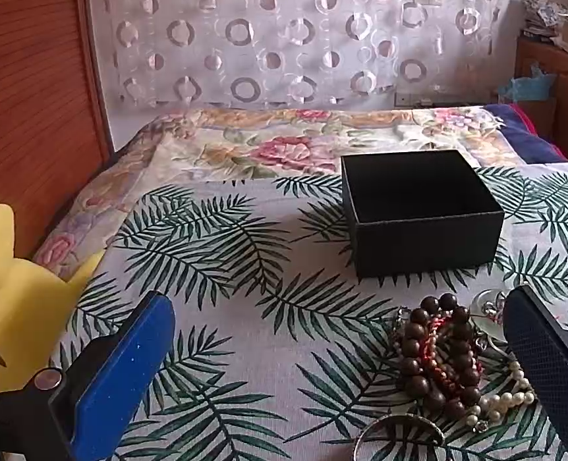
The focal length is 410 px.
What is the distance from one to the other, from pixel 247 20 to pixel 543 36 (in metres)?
1.66

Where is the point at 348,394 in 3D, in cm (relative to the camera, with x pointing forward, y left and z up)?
(25.3, -4.0, -11.0)

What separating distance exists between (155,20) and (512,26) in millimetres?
2064

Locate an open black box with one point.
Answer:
(421, 214)

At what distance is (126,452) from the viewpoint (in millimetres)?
223

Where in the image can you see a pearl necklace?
[505,401]

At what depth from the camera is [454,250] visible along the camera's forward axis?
1.063 feet

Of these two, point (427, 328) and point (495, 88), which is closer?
point (427, 328)

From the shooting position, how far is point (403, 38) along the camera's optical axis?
196.2cm

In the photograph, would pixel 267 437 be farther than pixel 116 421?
Yes

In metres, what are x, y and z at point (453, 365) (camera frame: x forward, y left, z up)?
(0.250, -0.112, -0.096)

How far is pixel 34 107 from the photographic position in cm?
91.0

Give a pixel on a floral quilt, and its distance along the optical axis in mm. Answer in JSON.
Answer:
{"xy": [287, 141], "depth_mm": 1357}

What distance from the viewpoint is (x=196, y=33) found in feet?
6.51

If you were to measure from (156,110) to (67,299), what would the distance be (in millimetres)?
1869

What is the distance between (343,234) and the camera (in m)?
0.40

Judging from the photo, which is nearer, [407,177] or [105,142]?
[407,177]

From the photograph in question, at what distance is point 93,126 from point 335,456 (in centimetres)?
133.0

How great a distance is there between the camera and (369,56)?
2038 mm

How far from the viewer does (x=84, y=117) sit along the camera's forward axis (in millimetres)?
1186
